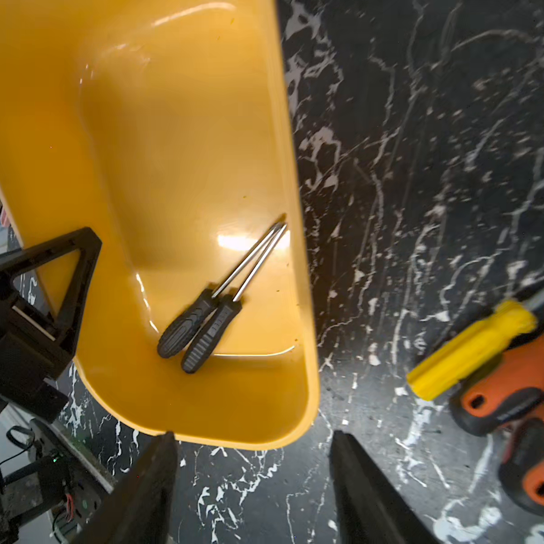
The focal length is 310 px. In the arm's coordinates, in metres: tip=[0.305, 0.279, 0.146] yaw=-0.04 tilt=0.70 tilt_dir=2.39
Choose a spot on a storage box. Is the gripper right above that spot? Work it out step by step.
Storage box: pixel (21, 118)
Spot straight below the gripper: (363, 351)
Gap right in the image ≈ -0.161 m
Gap up in the image ≈ 0.133 m
Image right, in the arm's axes = (cos(yaw), sin(yaw)) = (cos(-0.04), sin(-0.04)) = (0.999, -0.040)
Image up, in the arm's axes = (-sin(yaw), cos(yaw)) = (0.040, 0.999)
Move = gap right × image right + gap up × image up = -0.161 × (0.999, -0.040) + 0.133 × (0.040, 0.999) = (-0.156, 0.139) m
Goal = tip + move = (0.305, 0.279) + (-0.156, 0.139) = (0.149, 0.418) m
Length of the move = √((-0.156)² + 0.139²) = 0.209 m
Lined up (within 0.02 m)? 0.209 ≥ 0.02, so no
